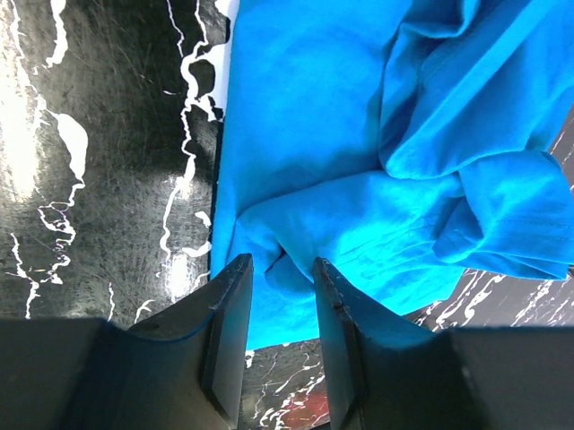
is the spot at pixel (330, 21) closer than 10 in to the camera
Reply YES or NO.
YES.
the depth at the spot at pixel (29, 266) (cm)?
That's 15.3 cm.
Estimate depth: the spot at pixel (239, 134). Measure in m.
I'd estimate 0.142 m.
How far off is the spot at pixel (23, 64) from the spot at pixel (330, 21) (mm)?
It comes to 105 mm.
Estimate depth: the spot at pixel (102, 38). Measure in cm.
Its depth is about 11.3 cm.
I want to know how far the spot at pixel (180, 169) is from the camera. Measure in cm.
Depth: 15.2 cm.
